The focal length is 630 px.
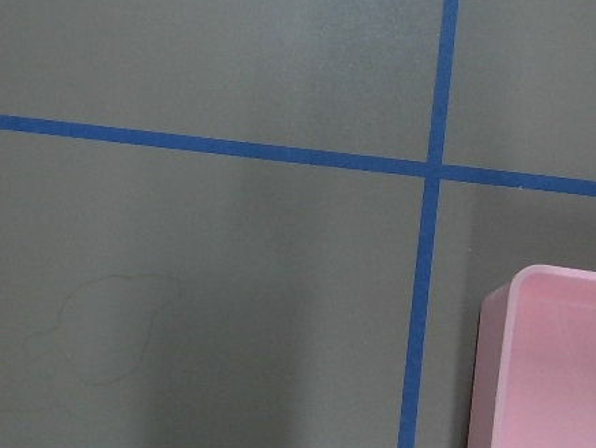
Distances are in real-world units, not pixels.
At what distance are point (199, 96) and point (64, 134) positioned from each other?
0.095 metres

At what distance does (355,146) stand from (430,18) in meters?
0.104

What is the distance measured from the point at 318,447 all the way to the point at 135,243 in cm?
17.5

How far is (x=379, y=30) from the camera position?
0.429 metres

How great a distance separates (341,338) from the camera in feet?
1.322

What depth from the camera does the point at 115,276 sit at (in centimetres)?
41.7

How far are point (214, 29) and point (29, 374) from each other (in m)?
0.259

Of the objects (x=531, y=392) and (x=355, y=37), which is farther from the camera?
(x=355, y=37)

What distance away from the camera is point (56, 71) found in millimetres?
439

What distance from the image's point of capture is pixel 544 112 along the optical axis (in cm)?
41.4

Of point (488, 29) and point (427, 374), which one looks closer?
point (427, 374)

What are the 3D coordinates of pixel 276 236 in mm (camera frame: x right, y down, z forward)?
(-14, 8, 414)

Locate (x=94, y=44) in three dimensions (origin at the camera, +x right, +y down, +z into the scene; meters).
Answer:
(-0.141, -0.125, 0.440)

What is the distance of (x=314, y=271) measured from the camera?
410mm

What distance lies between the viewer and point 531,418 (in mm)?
386

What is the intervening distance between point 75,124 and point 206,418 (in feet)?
0.701

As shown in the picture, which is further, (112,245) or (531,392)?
(112,245)

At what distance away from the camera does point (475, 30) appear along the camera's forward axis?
1.394 ft

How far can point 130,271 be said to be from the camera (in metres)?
0.417

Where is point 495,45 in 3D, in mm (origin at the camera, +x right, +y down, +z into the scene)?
(134, -121, 423)

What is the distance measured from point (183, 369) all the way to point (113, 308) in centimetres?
6.1
